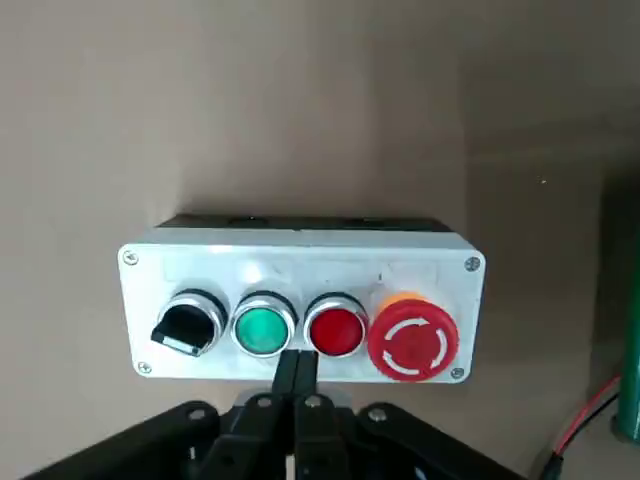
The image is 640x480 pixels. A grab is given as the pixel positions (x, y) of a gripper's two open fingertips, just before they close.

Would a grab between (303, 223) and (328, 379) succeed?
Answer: Yes

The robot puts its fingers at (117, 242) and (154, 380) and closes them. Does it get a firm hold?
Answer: No

